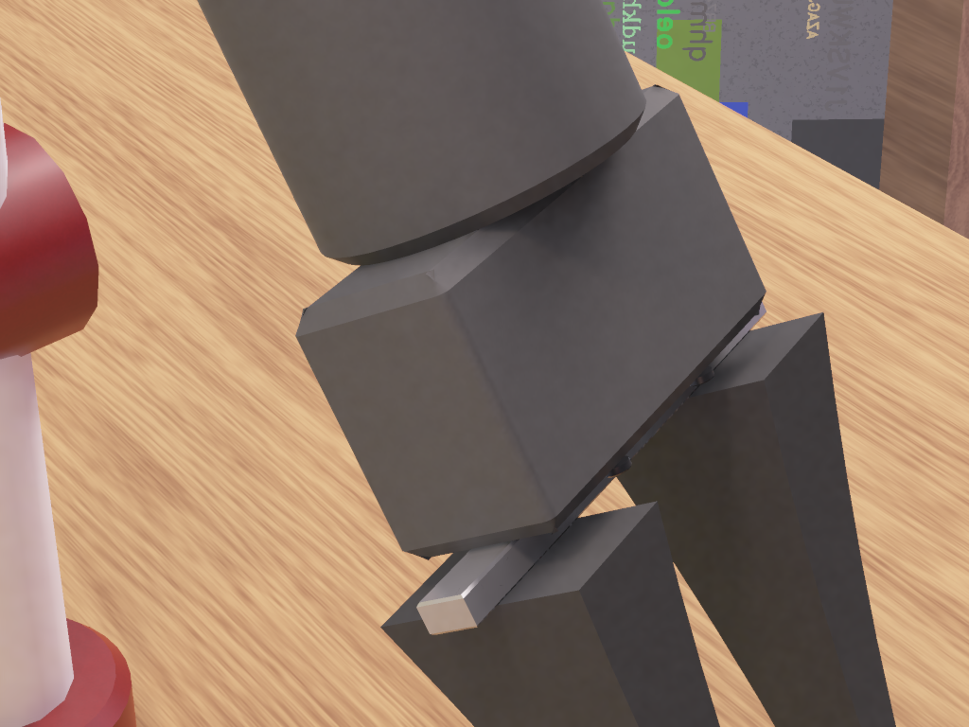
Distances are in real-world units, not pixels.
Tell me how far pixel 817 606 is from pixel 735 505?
2.4 centimetres

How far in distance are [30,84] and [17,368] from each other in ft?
1.720

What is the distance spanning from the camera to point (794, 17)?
266.4 cm

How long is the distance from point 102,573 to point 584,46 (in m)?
0.455

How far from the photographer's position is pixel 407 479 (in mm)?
394

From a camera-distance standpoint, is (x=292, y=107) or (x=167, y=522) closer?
(x=292, y=107)

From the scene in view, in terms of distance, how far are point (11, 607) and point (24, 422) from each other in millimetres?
55

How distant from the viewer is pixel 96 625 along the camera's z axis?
30.84 inches

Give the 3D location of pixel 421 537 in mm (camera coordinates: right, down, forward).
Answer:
(-10, 28, 399)

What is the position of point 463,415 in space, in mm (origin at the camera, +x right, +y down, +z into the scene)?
(-3, 8, 383)

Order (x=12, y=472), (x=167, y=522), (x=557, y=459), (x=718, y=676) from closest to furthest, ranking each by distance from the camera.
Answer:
1. (x=557, y=459)
2. (x=12, y=472)
3. (x=718, y=676)
4. (x=167, y=522)

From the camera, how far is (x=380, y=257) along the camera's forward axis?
39.7cm

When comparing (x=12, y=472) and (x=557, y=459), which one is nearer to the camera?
(x=557, y=459)

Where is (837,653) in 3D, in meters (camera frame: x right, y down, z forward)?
(0.065, 0.054, 0.453)

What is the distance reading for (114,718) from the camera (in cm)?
69.4

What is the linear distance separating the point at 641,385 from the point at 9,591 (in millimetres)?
302

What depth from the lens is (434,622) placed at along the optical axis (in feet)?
1.265

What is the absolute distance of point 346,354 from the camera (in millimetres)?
389

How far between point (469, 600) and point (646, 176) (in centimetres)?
8.8

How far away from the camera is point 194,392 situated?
90.3 cm

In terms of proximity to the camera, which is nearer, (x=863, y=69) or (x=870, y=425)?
(x=870, y=425)

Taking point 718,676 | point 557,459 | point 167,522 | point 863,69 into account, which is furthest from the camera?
point 863,69

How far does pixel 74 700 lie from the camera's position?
2.283 ft
